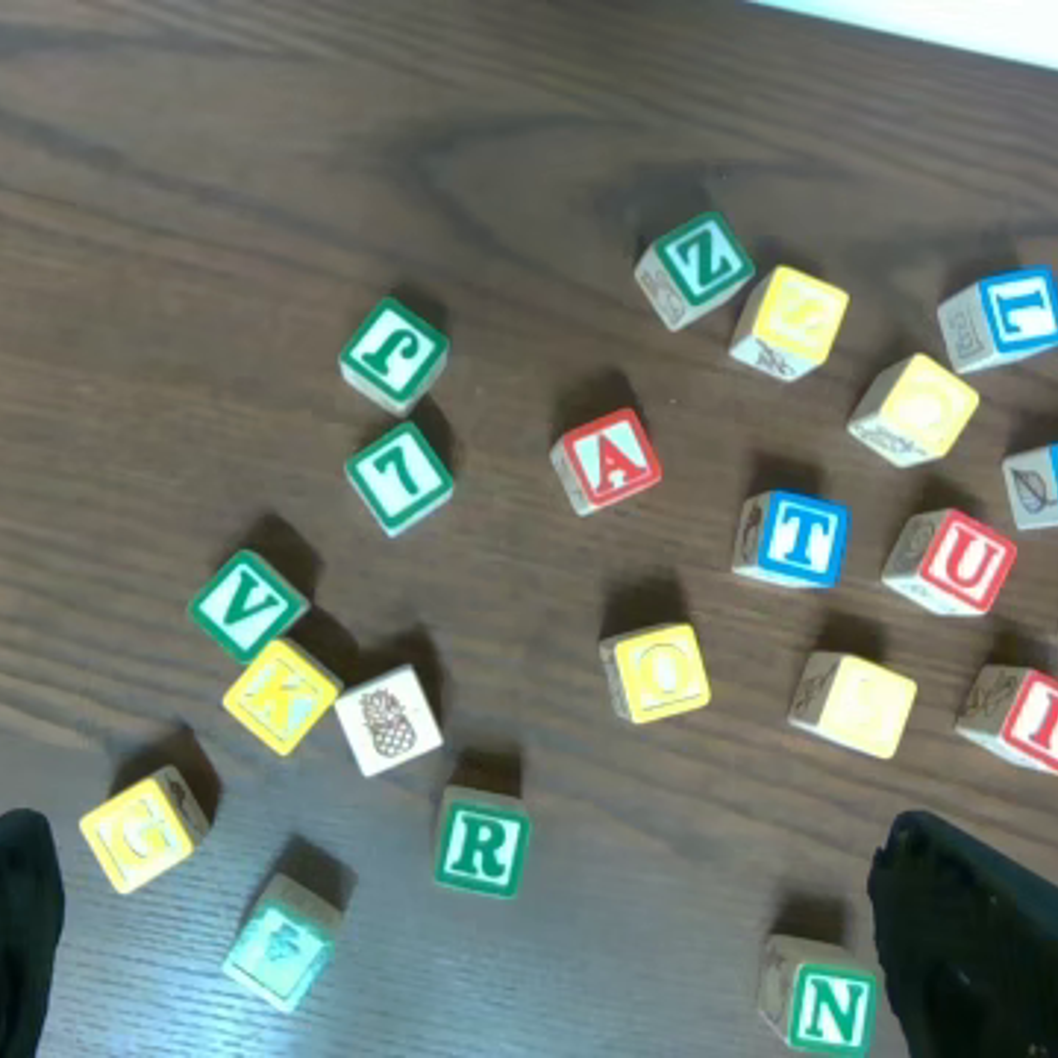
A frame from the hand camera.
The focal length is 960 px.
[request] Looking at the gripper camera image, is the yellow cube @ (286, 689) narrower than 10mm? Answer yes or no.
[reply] No
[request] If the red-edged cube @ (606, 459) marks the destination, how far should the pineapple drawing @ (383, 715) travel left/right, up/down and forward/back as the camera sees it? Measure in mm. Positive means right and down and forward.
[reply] +81, -91, +13
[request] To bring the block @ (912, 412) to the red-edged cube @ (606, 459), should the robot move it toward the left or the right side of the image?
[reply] left
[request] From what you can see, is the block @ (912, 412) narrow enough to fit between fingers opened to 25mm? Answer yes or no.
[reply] No
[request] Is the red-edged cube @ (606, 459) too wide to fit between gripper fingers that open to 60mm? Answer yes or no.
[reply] No
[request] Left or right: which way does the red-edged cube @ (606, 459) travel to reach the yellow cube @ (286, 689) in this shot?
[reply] left
